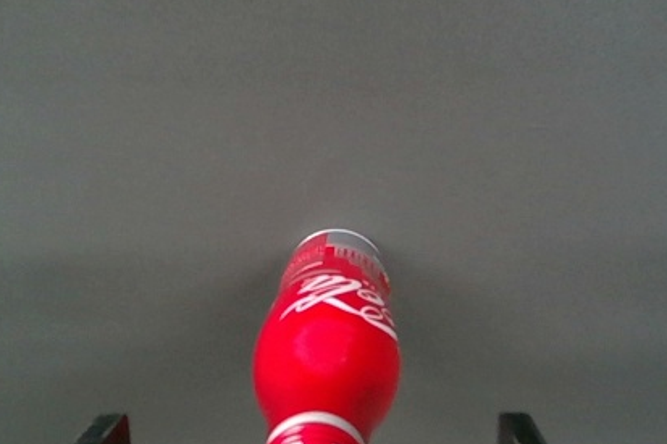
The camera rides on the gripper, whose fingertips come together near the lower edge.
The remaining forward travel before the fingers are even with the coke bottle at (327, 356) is 0.035 m.
